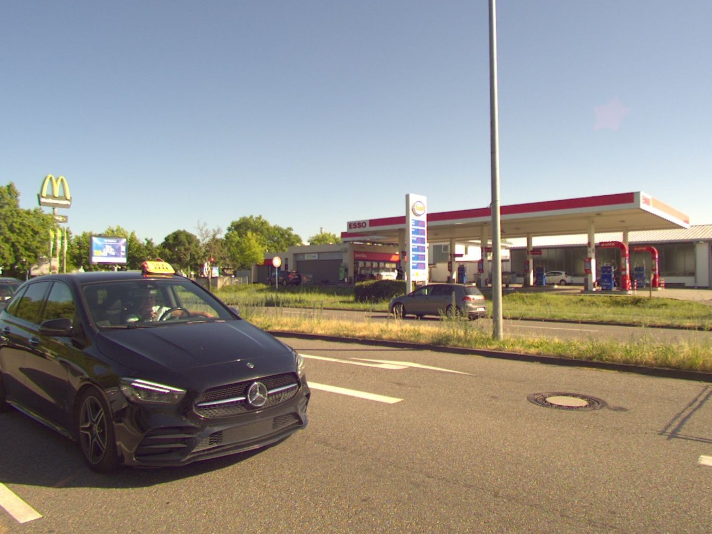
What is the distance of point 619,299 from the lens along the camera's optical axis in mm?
28465

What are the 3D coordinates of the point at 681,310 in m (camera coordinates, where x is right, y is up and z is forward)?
(14.51, -1.88, 23.58)

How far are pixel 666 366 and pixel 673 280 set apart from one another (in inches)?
1950

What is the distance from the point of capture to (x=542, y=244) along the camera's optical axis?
60.3 m

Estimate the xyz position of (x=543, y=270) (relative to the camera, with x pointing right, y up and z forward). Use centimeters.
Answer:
(1662, -27, 4682)

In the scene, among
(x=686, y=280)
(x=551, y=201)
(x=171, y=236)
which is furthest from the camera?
(x=171, y=236)

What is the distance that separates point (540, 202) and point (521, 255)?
29221mm

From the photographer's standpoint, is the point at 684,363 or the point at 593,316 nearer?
the point at 684,363

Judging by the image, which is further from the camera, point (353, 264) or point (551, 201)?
point (353, 264)

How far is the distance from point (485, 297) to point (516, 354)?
1104 centimetres

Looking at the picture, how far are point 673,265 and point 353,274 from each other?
30780 millimetres

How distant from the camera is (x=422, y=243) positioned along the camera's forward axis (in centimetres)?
3214

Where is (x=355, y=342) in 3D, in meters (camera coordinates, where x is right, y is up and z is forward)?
(-0.01, -1.54, 11.03)

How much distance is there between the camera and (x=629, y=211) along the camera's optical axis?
109ft

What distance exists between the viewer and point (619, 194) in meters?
31.6

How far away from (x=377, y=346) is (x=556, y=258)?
2019 inches

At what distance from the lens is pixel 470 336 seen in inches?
399

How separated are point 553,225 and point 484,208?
24.6ft

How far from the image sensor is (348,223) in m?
45.9

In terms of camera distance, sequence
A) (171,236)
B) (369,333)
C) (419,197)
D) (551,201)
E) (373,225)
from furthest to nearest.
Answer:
(171,236) > (373,225) > (551,201) > (419,197) > (369,333)

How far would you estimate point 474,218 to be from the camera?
124 ft

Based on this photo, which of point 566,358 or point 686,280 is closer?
point 566,358

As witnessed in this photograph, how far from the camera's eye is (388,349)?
10.2m
